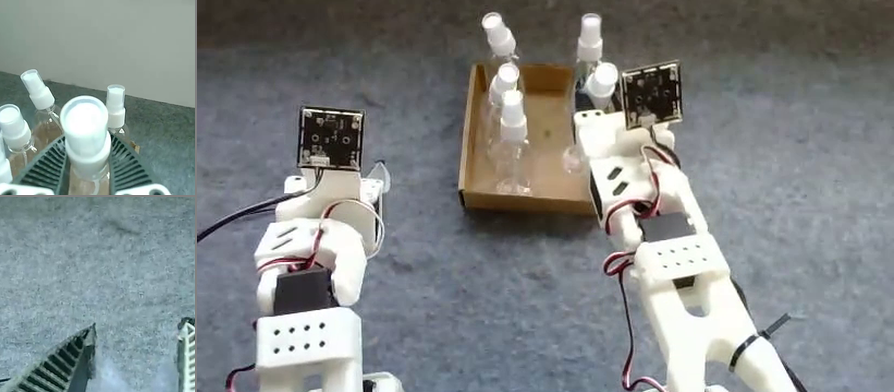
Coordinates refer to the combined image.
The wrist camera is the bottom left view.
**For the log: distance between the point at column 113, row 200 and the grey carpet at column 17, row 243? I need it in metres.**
0.098 metres

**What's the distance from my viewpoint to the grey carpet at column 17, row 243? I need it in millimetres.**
311 millimetres

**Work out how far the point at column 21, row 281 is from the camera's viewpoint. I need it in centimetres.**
28.9 centimetres

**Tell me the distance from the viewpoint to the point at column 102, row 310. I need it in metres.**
0.254 metres

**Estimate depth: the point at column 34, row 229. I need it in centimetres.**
31.4 centimetres

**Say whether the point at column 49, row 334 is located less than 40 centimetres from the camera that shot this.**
yes

